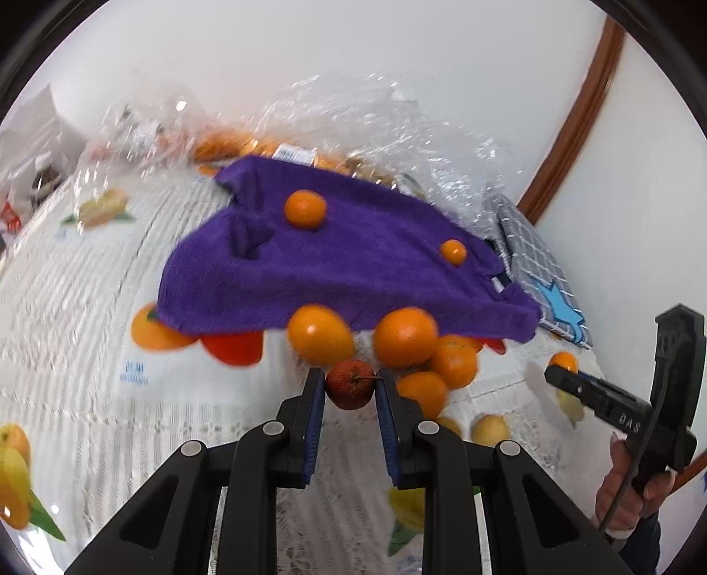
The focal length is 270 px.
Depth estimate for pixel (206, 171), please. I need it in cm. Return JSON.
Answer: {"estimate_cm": 27}
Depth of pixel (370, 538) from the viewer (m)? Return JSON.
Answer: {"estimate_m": 0.10}
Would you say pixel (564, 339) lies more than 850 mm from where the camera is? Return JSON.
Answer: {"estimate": false}
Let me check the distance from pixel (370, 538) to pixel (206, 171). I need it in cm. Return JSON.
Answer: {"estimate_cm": 38}
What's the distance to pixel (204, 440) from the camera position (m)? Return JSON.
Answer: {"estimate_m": 0.10}
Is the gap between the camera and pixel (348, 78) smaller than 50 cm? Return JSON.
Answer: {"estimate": true}
